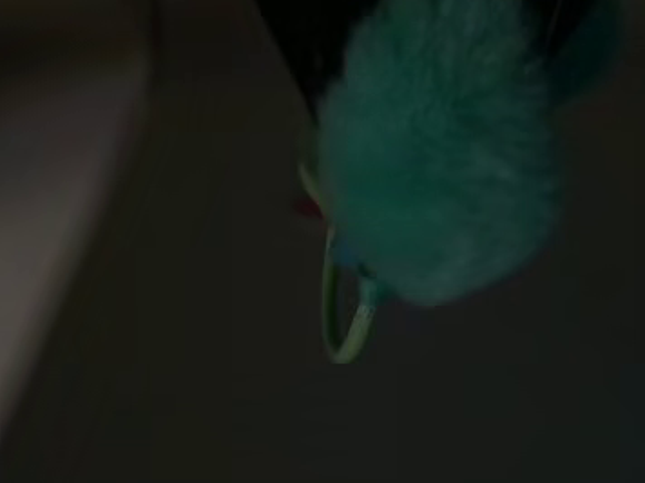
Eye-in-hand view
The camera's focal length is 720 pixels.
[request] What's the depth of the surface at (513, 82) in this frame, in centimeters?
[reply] About 7 cm from the camera.
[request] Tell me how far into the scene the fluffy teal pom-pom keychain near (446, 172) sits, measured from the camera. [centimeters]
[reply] Estimated at 8 cm.
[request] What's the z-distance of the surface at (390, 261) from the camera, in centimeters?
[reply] Its depth is about 8 cm.
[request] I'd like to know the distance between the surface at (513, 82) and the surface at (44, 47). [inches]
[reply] Roughly 33 in.
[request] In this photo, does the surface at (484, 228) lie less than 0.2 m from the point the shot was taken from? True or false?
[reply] True
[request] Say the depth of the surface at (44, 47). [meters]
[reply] Somewhere near 0.81 m.
